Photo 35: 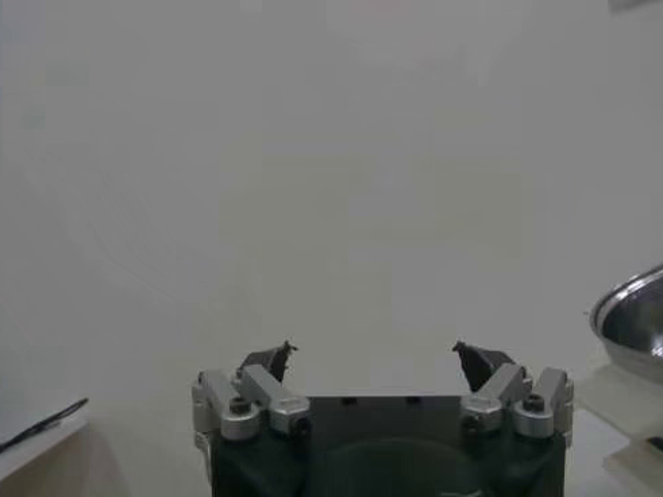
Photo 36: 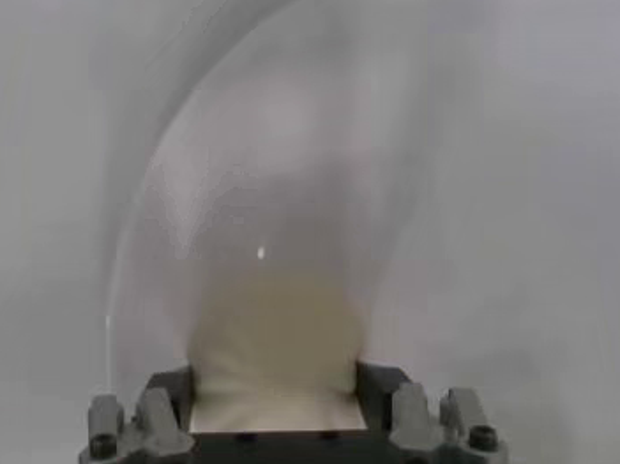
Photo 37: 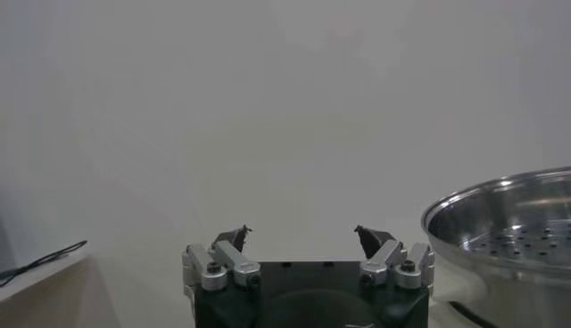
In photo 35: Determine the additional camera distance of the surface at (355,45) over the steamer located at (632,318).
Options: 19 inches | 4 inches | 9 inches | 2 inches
9 inches
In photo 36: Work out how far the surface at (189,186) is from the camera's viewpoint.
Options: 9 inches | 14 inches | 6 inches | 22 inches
9 inches
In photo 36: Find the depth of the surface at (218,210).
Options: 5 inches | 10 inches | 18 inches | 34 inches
10 inches
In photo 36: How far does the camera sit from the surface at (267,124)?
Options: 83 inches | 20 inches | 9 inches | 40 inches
9 inches
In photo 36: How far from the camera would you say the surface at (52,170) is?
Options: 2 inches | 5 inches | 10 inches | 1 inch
10 inches
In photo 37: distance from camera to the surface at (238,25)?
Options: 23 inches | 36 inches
23 inches
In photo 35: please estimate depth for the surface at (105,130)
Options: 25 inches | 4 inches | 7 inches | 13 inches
25 inches
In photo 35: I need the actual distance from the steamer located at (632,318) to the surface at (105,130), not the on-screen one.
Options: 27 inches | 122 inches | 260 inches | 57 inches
27 inches
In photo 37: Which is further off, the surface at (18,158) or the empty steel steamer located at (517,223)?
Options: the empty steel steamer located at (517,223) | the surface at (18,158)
the surface at (18,158)
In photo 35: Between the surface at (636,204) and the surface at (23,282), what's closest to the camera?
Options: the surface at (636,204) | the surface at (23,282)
the surface at (636,204)
